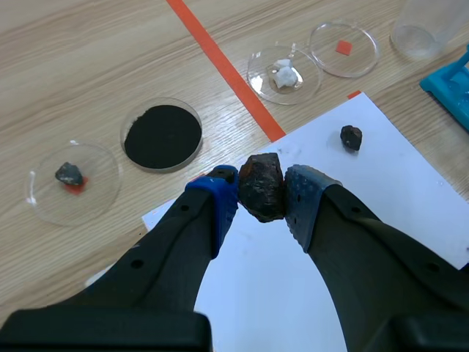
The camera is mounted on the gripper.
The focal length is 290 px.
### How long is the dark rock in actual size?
34 mm

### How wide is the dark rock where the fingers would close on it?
22 mm

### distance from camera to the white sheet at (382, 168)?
317 mm

